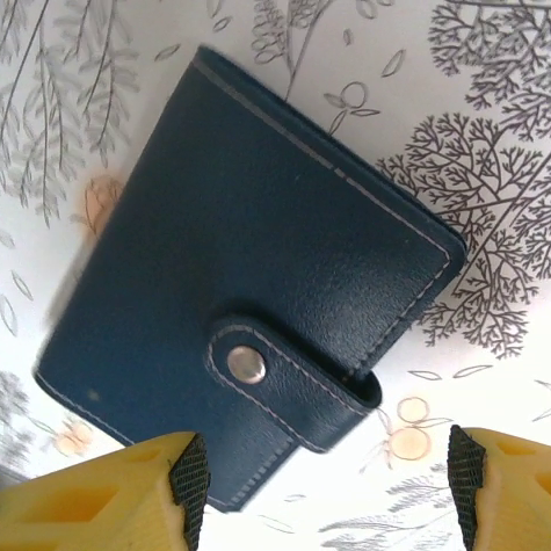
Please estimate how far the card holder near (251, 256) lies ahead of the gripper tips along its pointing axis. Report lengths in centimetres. around 3 centimetres
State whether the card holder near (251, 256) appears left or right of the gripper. left
